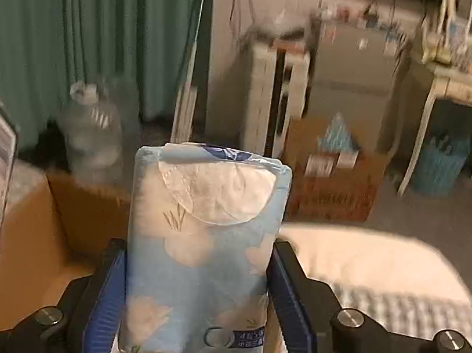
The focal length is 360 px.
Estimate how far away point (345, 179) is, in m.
1.32
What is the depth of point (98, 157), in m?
1.54
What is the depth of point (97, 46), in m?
2.02
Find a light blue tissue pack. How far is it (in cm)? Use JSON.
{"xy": [207, 207], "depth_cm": 10.3}
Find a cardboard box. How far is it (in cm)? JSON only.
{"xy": [53, 238], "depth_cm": 29.8}
